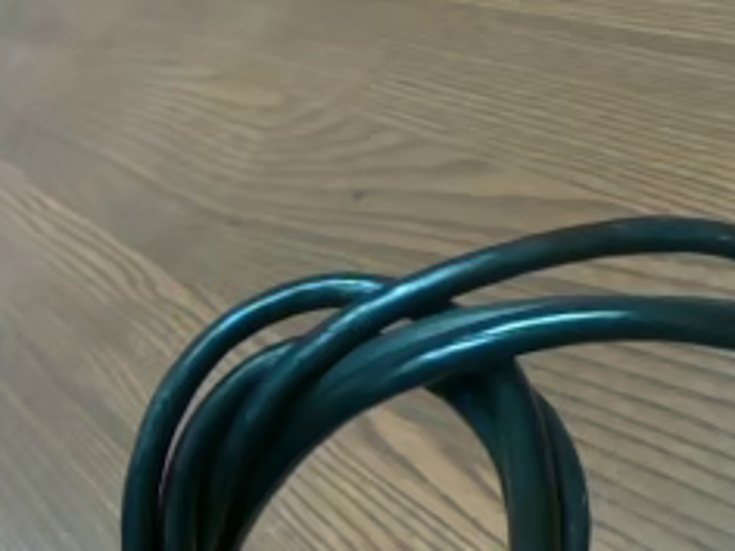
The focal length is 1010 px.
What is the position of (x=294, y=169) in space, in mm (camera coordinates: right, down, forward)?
(-36, -56, 557)

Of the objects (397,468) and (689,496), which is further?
(397,468)

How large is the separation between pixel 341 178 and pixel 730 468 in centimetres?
27.8

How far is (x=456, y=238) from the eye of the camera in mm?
448

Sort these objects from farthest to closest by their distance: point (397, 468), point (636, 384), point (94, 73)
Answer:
1. point (94, 73)
2. point (397, 468)
3. point (636, 384)

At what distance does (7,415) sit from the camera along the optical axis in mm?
567

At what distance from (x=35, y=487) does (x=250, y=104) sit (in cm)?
24.8

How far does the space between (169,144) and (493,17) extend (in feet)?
0.74

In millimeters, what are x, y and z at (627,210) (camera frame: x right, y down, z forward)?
(105, -27, 398)

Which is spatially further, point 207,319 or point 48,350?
point 48,350

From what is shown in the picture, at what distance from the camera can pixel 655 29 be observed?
0.46 m

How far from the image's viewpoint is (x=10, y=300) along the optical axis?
0.64 m

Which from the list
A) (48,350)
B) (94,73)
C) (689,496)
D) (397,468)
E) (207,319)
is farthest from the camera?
(94,73)

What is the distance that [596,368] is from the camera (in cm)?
36.0

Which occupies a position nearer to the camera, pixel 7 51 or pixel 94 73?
pixel 94 73

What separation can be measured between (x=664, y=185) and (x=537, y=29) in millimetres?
150

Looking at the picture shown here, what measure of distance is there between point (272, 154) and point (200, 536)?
47.2 cm

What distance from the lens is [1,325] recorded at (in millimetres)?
632

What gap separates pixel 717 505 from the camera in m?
0.30

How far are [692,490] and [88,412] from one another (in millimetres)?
321

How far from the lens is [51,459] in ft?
1.71

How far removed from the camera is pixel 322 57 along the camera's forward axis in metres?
0.61

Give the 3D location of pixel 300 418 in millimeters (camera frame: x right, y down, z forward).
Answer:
(-7, 15, 112)
